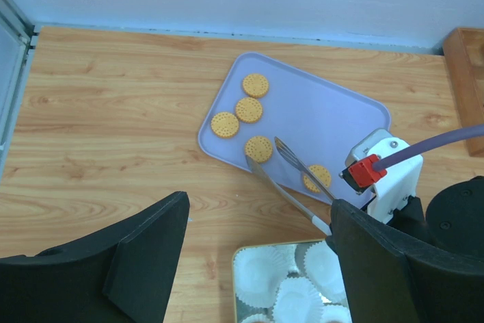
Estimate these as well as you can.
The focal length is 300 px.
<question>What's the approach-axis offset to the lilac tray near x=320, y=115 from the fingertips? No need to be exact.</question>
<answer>Around 0.33m to go.</answer>
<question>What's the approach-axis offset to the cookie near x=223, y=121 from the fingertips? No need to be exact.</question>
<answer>Around 0.30m to go.</answer>
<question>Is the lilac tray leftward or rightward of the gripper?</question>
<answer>Right, no doubt.</answer>
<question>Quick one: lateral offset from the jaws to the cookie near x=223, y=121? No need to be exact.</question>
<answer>About 0.07m to the left, I think.</answer>
